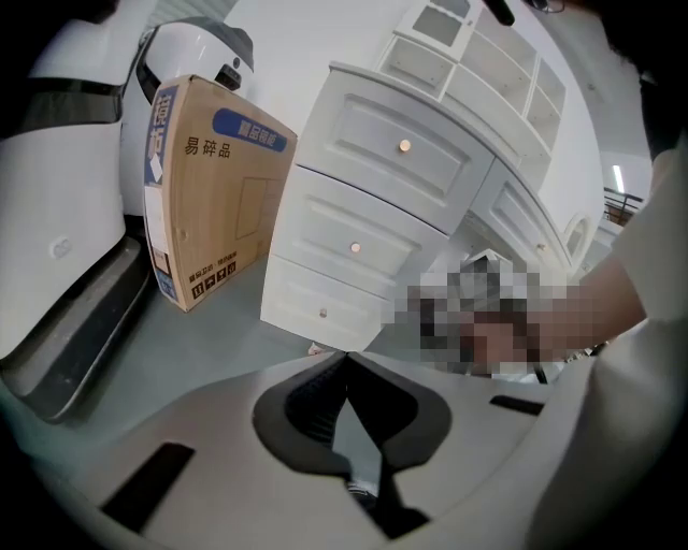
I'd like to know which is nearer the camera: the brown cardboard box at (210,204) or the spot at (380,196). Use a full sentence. Between the brown cardboard box at (210,204) and the spot at (380,196), the one closer to the camera is the spot at (380,196).
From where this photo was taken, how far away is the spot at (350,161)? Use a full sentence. The z-distance from the camera to the spot at (350,161) is 28cm.
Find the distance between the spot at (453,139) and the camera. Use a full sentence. The spot at (453,139) appears at a camera distance of 23cm.
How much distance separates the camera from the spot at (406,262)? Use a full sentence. From the lens, the spot at (406,262) is about 37cm away.
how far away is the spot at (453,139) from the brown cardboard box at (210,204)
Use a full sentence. The Euclidean distance from the brown cardboard box at (210,204) to the spot at (453,139) measures 63cm.
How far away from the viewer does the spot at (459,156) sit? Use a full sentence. Relative to the camera, the spot at (459,156) sits at a depth of 24cm.
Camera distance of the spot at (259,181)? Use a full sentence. The spot at (259,181) appears at a camera distance of 54cm.
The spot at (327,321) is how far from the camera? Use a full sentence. In this image, the depth of the spot at (327,321) is roughly 50cm.
